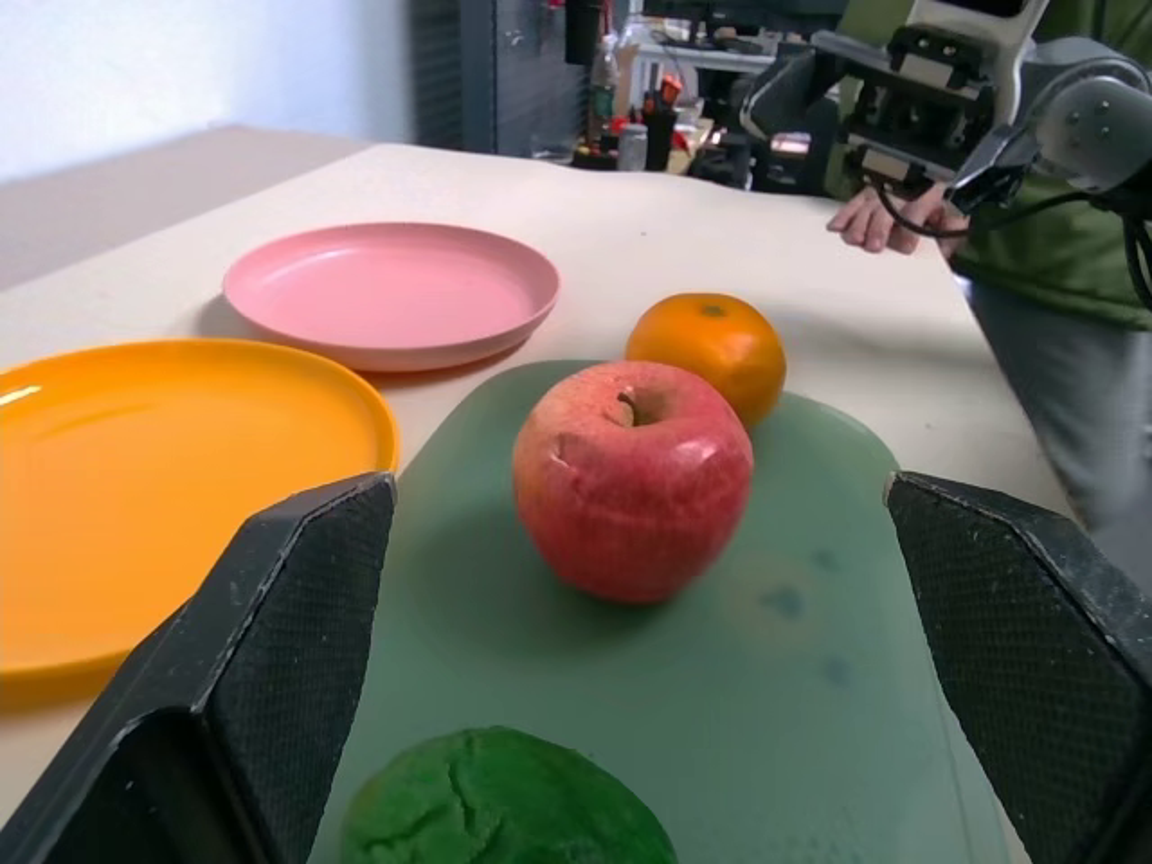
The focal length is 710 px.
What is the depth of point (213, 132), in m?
0.80
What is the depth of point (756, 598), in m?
0.24
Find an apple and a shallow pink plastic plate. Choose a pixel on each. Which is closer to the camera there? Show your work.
Apple: at (634, 454), depth ≈ 20.4 cm
Shallow pink plastic plate: at (389, 296), depth ≈ 43.7 cm
Comparison: 20.4 < 43.7
Answer: apple
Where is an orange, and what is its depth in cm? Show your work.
Location: (706, 333)
Opposite edges: (649, 309), (782, 385)
Span in pixels = sqrt((782 - 649)^2 + (385 - 309)^2) = 153 px
Real span ≈ 6.9 cm
Distance = focal length * real span / span in pixels = 710 * 6.9 / 153 = 32.0 cm
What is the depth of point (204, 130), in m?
0.79
